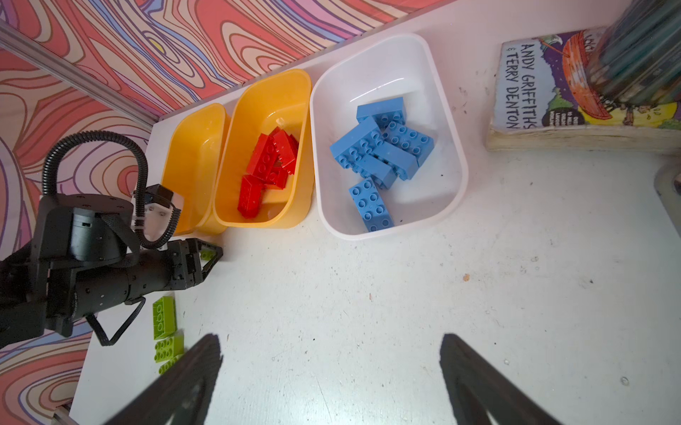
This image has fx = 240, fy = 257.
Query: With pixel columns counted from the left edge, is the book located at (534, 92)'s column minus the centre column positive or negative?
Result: positive
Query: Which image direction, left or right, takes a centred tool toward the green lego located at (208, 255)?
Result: left
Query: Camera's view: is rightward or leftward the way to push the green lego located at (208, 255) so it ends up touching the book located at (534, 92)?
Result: rightward
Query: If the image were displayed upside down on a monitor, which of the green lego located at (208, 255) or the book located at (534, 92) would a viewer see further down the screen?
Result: the book
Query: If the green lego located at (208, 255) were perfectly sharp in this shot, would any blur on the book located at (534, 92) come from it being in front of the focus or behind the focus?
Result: in front of the focus
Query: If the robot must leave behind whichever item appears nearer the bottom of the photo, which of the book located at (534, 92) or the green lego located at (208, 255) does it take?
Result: the book
